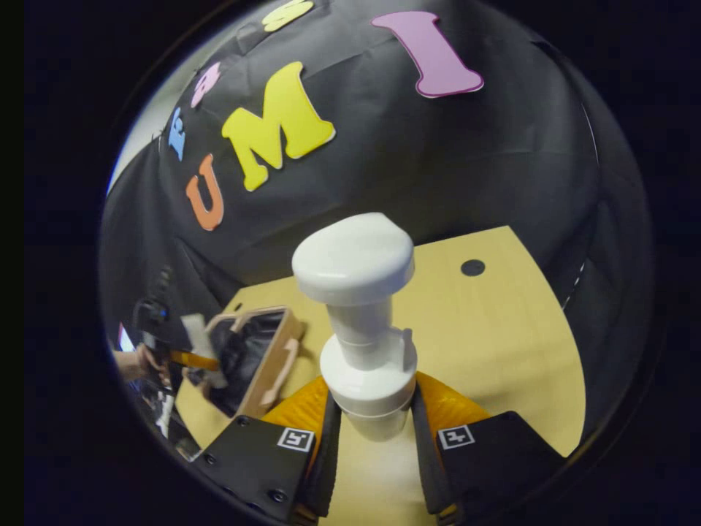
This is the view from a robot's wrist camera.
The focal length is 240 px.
Taking the spot at pixel (x=356, y=330) as the closer one, how much farther is the spot at pixel (x=269, y=386)?
Answer:
28.8cm
Give the depth of the spot at pixel (x=384, y=372) relative to the camera.
Answer:
8.7cm
the spot at pixel (x=423, y=216) or the spot at pixel (x=366, y=324) nearer to camera
Answer:
the spot at pixel (x=366, y=324)
What's the camera depth reading for the spot at pixel (x=347, y=295)?
Answer:
6.3cm
Tell me the distance from the camera to the spot at pixel (x=323, y=212).
Answer:
67.9cm
Work out how far the spot at pixel (x=356, y=330) is from the spot at pixel (x=269, y=386).
Answer:
39.4cm
How far apart are the spot at pixel (x=366, y=324) and the spot at pixel (x=323, y=212) in real space, point to point?
Answer:
63.9cm
